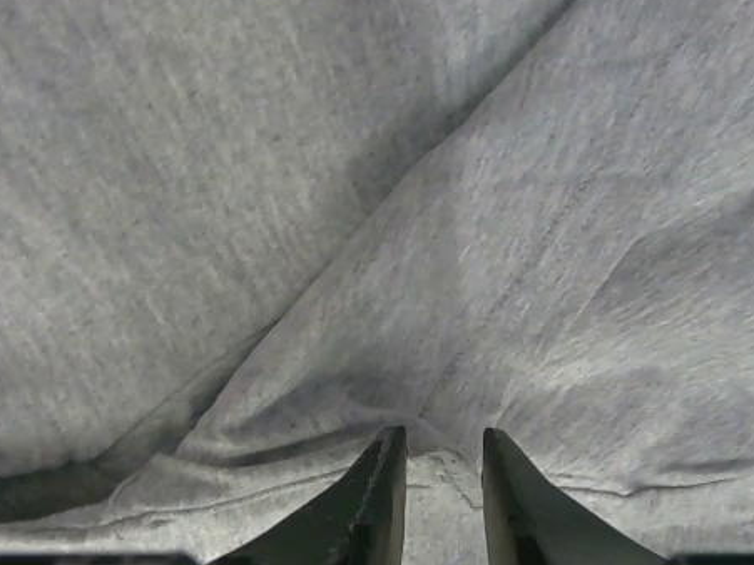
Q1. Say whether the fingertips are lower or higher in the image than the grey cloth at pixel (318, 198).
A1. The fingertips are lower in the image.

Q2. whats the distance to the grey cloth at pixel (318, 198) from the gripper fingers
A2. Close to 6.3 centimetres.

